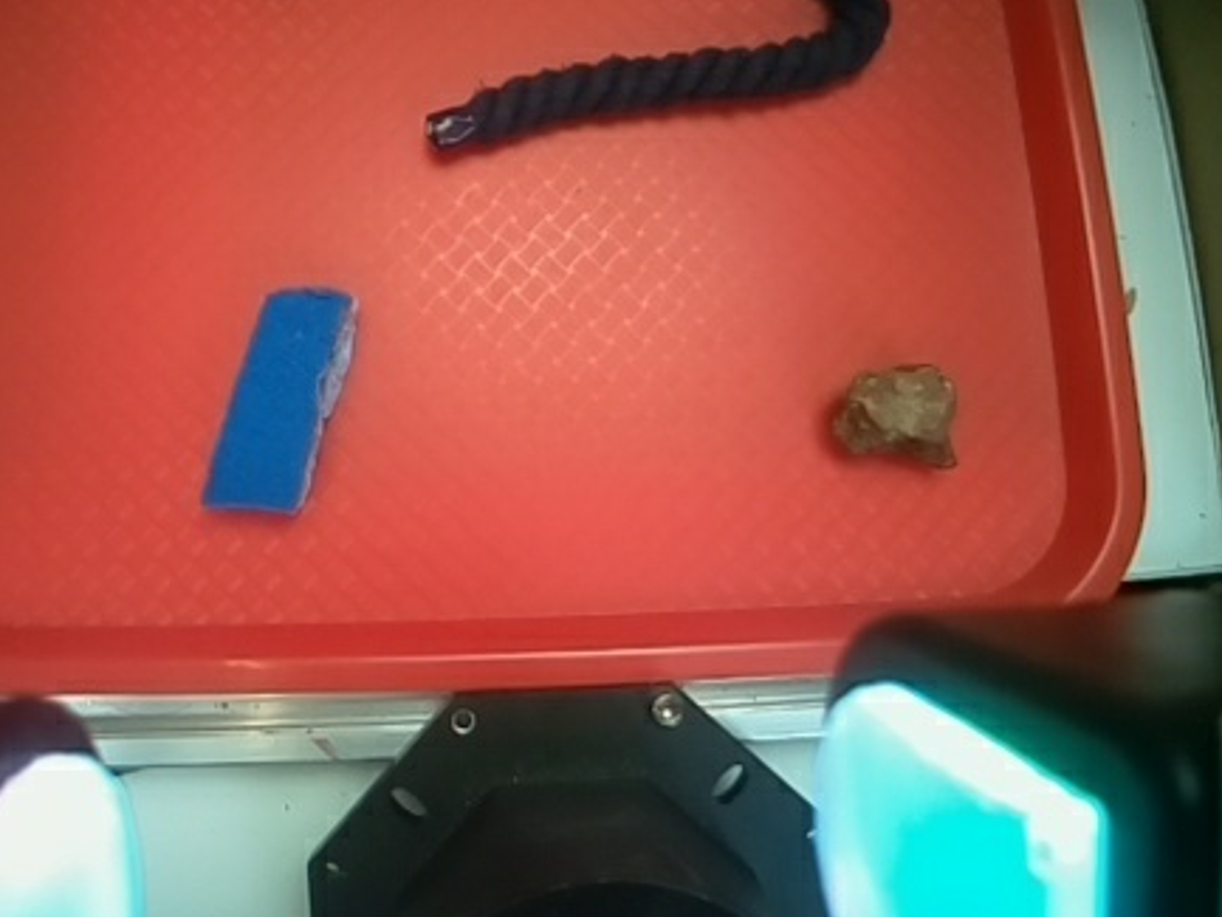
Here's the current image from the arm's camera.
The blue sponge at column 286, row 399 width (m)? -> Around 0.029 m.
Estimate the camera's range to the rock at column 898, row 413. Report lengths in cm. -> Around 26.5 cm.
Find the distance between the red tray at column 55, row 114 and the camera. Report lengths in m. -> Around 0.299 m.
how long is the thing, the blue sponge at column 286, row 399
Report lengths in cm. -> Around 6.9 cm.
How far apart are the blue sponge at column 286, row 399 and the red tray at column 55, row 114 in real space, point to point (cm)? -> Around 12.7 cm.
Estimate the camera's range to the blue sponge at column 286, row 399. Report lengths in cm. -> Around 27.3 cm.
